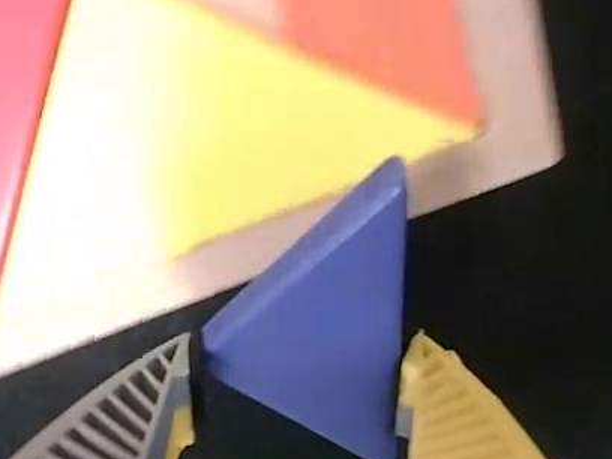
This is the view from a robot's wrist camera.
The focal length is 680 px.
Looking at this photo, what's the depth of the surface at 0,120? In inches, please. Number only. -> 4.4
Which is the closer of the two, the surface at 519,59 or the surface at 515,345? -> surface at 519,59
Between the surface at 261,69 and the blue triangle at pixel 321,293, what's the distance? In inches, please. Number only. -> 1.5
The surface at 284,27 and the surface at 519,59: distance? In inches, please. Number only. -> 1.5
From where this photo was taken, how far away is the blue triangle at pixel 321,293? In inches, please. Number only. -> 4.4
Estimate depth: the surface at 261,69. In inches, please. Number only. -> 4.4
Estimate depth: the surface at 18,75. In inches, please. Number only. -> 4.3
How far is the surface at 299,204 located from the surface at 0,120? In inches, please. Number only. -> 2.1
